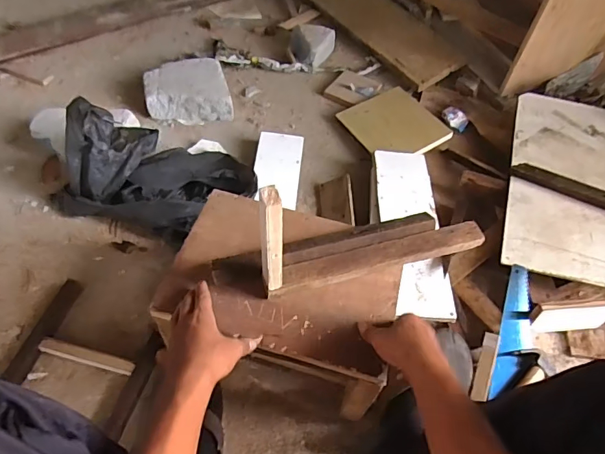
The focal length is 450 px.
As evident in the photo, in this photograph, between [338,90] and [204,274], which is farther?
[338,90]

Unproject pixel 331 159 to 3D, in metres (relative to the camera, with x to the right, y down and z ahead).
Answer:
(0.069, -0.161, 1.068)

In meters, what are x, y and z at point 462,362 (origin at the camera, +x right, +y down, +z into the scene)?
(0.264, 0.225, 0.745)

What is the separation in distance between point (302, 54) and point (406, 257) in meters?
0.819

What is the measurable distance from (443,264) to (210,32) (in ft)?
3.274

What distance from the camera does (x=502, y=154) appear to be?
3.335ft

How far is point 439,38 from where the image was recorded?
131.2 centimetres

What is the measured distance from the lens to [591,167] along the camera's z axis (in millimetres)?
958

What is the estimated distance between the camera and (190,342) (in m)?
0.479

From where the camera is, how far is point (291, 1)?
1463 mm

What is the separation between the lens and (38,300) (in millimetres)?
800

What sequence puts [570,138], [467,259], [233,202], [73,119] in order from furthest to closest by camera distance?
[570,138] > [467,259] > [73,119] > [233,202]

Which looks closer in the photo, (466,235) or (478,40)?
(466,235)

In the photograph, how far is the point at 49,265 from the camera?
0.847 meters

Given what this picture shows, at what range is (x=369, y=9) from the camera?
1416mm

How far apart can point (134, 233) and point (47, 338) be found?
0.834 ft

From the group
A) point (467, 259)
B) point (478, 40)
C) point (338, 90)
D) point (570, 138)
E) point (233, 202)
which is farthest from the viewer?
point (478, 40)

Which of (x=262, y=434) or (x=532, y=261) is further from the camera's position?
(x=532, y=261)

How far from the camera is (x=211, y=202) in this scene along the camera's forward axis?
0.696m

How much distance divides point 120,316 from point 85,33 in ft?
2.939

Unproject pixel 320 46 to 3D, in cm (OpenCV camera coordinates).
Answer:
(5.0, -49.9, 124.1)

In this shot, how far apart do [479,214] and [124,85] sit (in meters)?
0.929

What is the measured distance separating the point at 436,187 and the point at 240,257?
550mm
